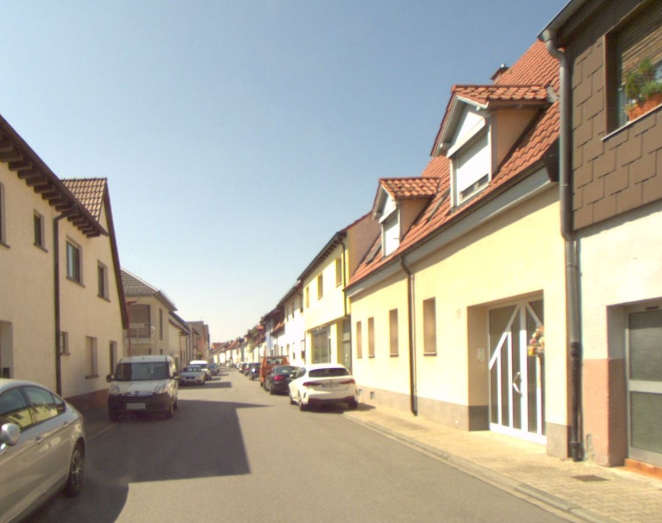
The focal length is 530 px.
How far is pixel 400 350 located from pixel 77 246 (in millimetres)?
10051

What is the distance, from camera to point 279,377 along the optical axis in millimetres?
23989

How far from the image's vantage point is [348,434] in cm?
1222

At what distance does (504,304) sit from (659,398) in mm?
3089

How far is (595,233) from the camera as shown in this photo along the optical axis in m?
7.68

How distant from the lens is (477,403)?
35.9 feet

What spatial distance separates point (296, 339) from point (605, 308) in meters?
32.0

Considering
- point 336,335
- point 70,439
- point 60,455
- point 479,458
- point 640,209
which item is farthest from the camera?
point 336,335

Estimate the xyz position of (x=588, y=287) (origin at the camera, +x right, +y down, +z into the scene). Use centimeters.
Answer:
(327, 43, 793)

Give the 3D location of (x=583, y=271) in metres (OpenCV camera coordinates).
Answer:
(3.24, 0.22, 8.05)

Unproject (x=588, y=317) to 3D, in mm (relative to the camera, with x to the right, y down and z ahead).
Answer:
(3282, 818, 7849)

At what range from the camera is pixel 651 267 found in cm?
690

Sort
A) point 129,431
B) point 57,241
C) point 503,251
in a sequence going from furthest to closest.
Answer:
point 57,241 → point 129,431 → point 503,251

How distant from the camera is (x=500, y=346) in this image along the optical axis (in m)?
11.2

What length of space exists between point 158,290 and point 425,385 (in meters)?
22.7

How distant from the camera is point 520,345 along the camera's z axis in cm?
1026

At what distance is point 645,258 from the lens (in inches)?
276

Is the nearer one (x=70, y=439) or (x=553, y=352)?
(x=70, y=439)

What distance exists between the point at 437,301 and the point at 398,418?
372 cm

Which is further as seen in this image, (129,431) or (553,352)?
(129,431)

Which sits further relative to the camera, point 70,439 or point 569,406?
point 569,406

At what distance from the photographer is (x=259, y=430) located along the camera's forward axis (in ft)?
40.0

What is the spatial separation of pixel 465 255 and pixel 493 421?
3.29 metres
